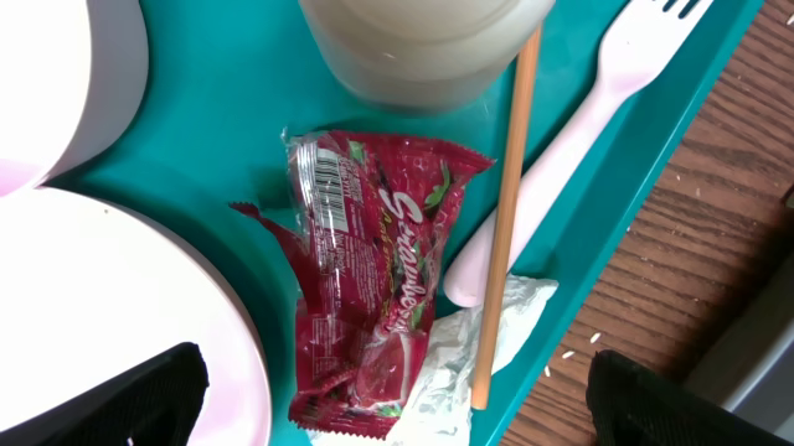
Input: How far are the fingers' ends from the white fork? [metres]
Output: About 0.147 m.
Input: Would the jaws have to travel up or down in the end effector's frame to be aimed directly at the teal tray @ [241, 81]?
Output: Up.
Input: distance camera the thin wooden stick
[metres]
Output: About 0.150 m.
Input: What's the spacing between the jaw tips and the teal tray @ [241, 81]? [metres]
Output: About 0.126 m.
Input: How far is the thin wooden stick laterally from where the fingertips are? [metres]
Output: Right: 0.045 m.
